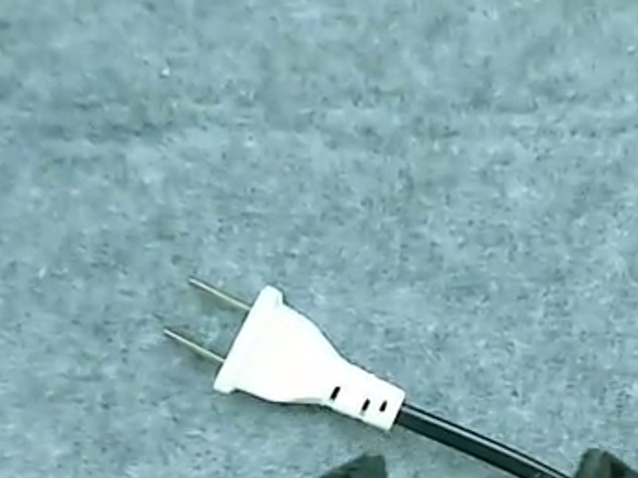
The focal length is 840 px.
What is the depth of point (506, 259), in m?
0.19
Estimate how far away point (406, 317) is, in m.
0.19
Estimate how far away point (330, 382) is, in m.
0.18
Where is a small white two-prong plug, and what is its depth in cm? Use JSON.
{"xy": [279, 361], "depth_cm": 17.8}
